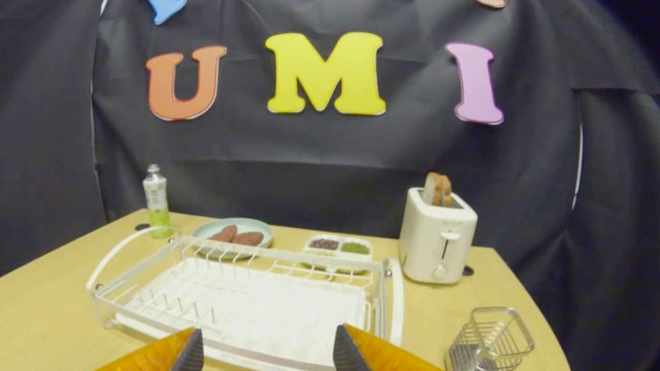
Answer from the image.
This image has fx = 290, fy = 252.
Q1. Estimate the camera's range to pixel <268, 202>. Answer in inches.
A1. about 33.5 inches

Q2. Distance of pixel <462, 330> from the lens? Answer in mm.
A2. about 299 millimeters

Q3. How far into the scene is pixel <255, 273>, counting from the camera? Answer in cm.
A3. about 48.8 centimeters

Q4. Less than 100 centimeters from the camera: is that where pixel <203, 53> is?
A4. yes

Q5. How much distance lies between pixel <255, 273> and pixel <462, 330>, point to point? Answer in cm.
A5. about 37.0 centimeters

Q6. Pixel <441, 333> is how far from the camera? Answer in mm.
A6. about 371 millimeters

